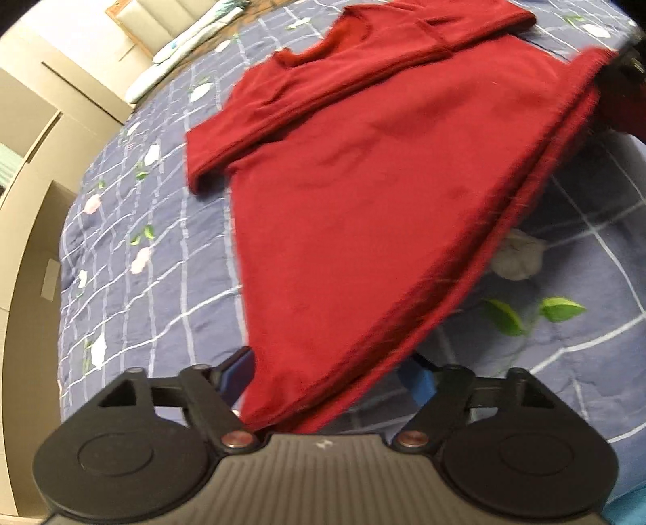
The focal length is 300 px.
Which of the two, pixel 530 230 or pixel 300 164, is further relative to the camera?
pixel 300 164

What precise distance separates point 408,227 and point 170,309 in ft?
0.79

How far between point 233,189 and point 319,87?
14.6 centimetres

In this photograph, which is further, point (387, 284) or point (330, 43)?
point (330, 43)

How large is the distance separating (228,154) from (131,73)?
2.04 m

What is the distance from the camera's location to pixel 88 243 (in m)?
0.51

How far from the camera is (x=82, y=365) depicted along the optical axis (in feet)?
1.17

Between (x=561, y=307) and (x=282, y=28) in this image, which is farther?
(x=282, y=28)

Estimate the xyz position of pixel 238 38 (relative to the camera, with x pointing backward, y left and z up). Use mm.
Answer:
(-517, 206, 577)

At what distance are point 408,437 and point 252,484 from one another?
0.04 metres

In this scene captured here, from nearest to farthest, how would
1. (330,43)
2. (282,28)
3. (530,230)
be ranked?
(530,230), (330,43), (282,28)

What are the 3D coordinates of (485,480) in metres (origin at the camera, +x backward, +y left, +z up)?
(-0.043, -0.031, -0.039)

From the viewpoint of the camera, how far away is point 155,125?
0.53 metres

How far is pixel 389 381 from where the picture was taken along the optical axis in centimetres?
15.6

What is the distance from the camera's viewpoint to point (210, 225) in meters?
0.29

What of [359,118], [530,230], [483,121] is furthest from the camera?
[359,118]

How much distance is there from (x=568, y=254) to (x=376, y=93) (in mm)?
206

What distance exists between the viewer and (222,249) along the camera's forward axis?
0.863 feet

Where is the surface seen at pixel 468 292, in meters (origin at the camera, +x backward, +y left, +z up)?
(-0.152, -0.079, -0.006)

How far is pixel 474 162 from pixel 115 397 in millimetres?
219

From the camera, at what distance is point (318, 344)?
172 millimetres

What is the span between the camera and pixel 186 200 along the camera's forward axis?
343mm

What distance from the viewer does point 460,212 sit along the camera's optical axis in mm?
159
